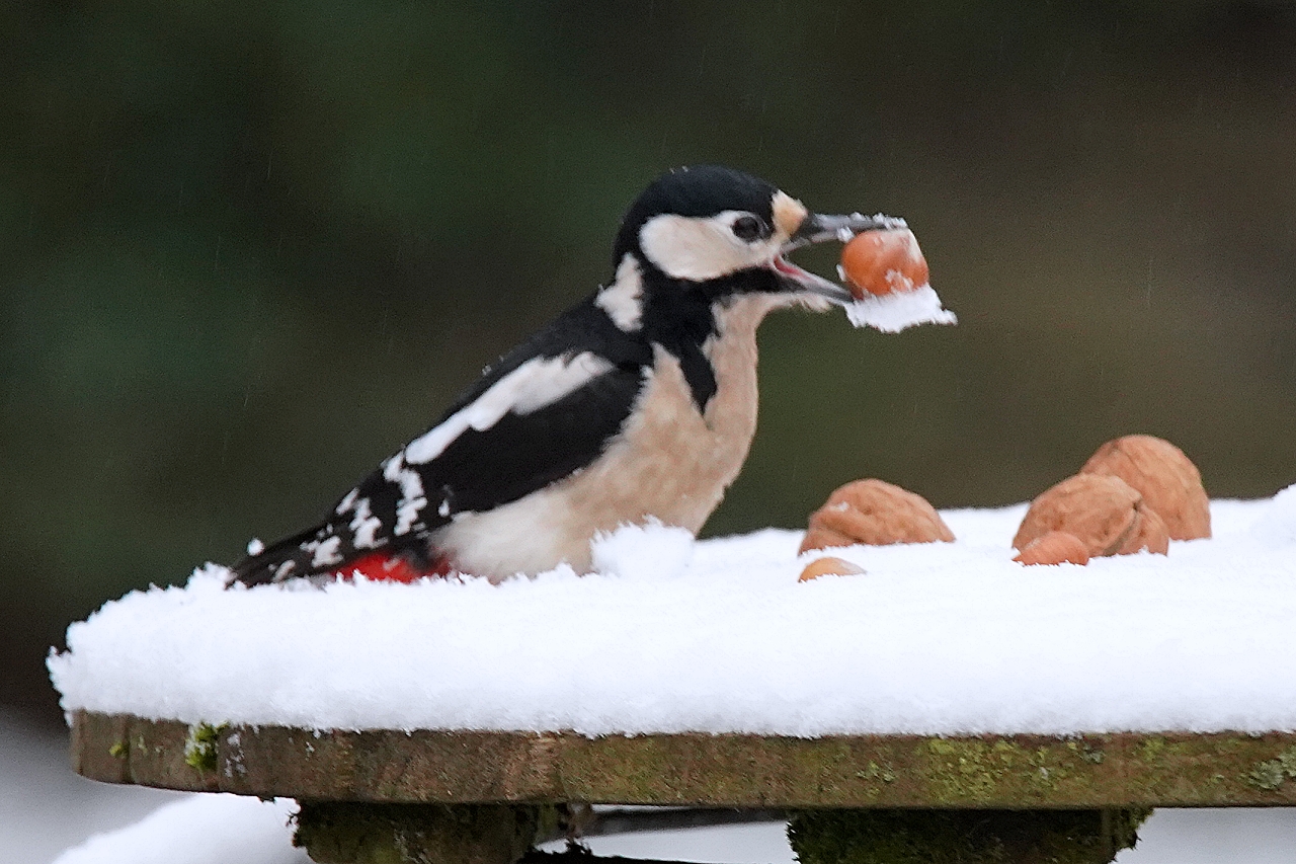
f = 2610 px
Q: What is the distance between the camera and the great spotted woodpecker located at (593, 400)?
a) 39.2 cm b) 75.2 cm c) 144.3 cm
A: b) 75.2 cm
Q: Which of the nut shell located at (1094, 517) and point (773, 655) is at the front, depth-wise?
a) the nut shell located at (1094, 517) b) point (773, 655)
A: b) point (773, 655)
Q: Would you say the walnut located at (874, 518) lies more than 50 cm from where the camera is?
a) No b) Yes
A: b) Yes
Q: how far the nut shell located at (1094, 517) from the walnut located at (874, 518)
a) 15.5 cm b) 10.9 cm c) 22.1 cm d) 7.7 cm
A: d) 7.7 cm
Q: What's the depth to point (281, 685)?
a) 118.1 cm b) 58.5 cm
A: b) 58.5 cm
